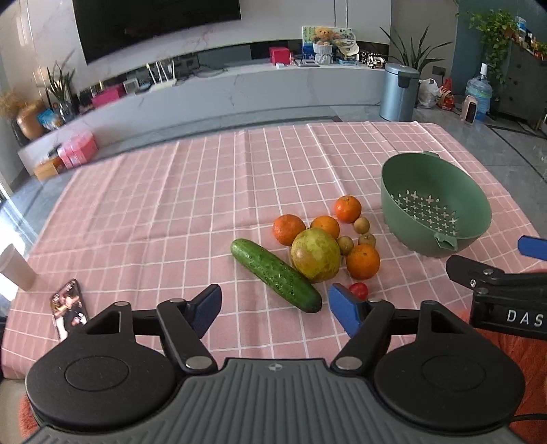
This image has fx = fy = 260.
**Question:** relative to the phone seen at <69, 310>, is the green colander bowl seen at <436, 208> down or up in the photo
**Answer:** up

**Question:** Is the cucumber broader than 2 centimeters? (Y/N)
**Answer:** Y

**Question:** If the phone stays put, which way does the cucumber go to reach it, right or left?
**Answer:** left

